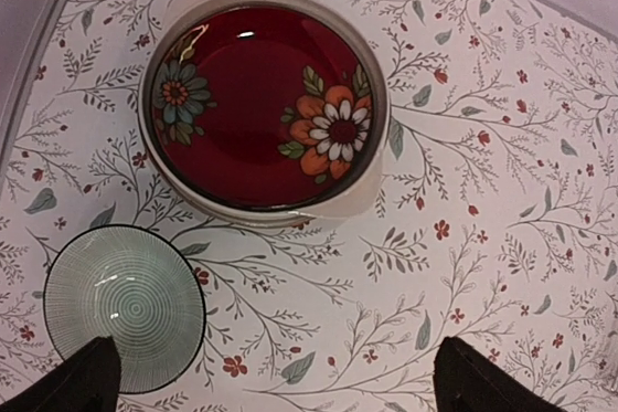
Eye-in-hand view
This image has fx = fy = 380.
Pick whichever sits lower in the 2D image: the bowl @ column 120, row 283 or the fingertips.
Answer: the fingertips
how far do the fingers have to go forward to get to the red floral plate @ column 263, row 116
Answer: 19.5 centimetres
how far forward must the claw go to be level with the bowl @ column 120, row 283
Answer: 13.4 centimetres
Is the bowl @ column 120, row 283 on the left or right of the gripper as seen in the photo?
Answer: left
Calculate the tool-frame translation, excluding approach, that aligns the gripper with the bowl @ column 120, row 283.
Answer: 11.6 centimetres to the left, 9.8 centimetres down
